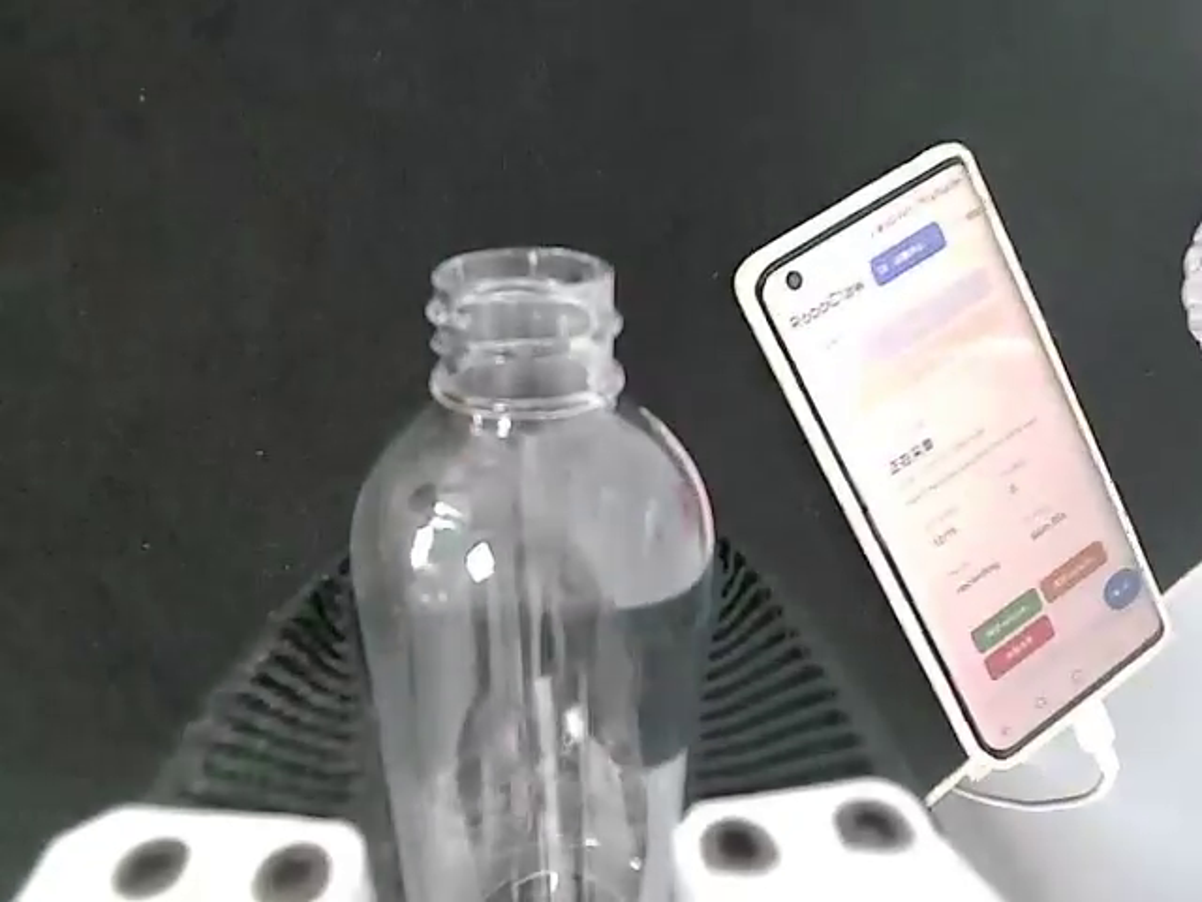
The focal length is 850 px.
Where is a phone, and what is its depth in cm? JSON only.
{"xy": [951, 442], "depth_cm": 22.3}
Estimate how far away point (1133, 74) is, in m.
0.232
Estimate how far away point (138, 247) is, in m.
0.183
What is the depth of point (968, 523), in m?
0.226
